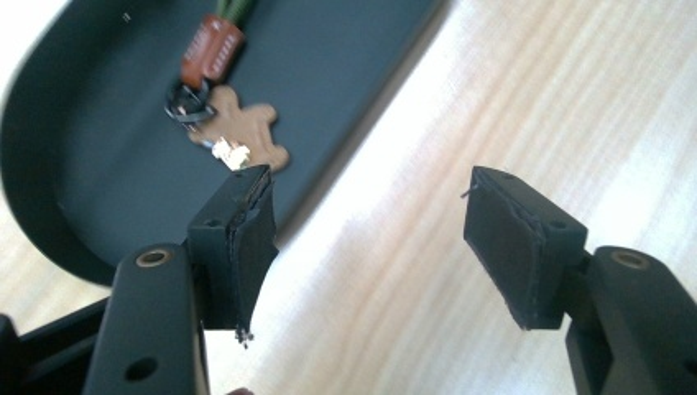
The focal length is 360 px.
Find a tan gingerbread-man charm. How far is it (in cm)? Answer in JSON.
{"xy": [240, 125], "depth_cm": 19.9}
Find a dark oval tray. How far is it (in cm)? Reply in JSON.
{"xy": [109, 180], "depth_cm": 19.8}
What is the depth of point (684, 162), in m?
0.188
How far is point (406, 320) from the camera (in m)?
0.184
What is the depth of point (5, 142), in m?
0.173
